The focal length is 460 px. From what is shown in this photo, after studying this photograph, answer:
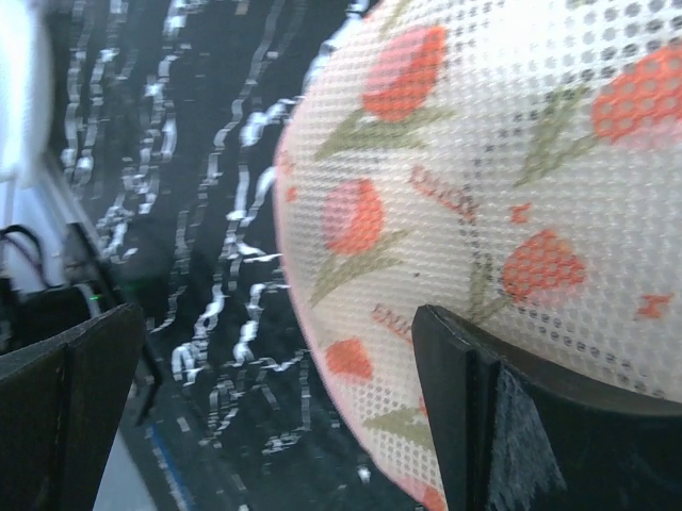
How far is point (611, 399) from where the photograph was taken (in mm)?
75

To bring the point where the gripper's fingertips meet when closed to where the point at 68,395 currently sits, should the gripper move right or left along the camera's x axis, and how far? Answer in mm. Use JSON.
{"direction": "left", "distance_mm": 37}

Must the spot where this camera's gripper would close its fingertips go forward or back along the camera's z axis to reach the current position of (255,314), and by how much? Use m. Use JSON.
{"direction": "forward", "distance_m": 0.105}

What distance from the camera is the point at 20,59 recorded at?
0.385m

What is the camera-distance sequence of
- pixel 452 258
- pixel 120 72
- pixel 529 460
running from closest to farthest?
1. pixel 529 460
2. pixel 452 258
3. pixel 120 72

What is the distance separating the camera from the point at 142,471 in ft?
1.227

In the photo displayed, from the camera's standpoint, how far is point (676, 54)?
0.294 feet

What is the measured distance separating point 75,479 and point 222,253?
0.588ft

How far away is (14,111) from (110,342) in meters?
0.391

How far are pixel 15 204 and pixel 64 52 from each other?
0.864 feet

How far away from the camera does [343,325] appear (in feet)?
0.520

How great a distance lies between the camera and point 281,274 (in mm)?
235

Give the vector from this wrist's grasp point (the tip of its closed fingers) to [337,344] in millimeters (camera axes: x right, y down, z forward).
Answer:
(19, 13, 15)

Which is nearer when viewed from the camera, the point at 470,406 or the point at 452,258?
the point at 470,406

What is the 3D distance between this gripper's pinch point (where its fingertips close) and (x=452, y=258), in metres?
0.057

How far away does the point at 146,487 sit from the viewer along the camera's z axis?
0.373 metres

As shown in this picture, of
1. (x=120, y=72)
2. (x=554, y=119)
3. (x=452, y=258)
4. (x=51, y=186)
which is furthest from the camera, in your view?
(x=51, y=186)

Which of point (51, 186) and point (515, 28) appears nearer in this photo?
point (515, 28)

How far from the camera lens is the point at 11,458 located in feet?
0.241

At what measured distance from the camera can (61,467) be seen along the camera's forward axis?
0.296ft

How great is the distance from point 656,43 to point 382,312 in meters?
0.093

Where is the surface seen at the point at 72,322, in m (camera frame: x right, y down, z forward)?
(-0.213, 0.053, 0.349)

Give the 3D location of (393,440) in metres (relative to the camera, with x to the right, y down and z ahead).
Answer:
(0.017, 0.061, 0.153)

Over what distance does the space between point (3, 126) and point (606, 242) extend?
1.573ft

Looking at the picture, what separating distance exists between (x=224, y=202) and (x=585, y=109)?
200mm

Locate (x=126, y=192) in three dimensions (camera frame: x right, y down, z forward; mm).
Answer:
(-167, -49, 347)

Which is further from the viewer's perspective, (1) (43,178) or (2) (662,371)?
(1) (43,178)
